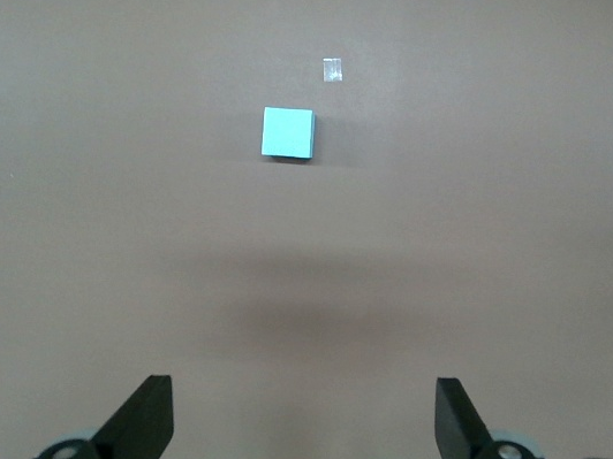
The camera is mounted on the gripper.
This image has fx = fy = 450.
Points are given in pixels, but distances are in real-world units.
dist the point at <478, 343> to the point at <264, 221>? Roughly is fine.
The straight-line distance between the point at <478, 343> and the point at <264, 221> is 361 mm.
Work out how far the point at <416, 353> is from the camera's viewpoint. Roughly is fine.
The depth at the point at <416, 353> is 656 mm.
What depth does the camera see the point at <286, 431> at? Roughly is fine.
By my estimate, the point at <286, 431> is 696 mm from the camera.
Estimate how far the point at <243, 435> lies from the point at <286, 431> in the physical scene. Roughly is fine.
The estimated distance from the point at <243, 435> to the point at <286, 431> is 67 mm.
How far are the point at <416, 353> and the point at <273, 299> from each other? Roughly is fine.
Measured in 3D, the distance from the point at <416, 353> to the point at <273, 299> is 226 mm.
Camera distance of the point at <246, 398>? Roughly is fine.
The depth at the point at <246, 398> is 690 mm.
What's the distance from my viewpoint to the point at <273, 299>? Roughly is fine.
The camera sees the point at <273, 299> at a depth of 659 mm.
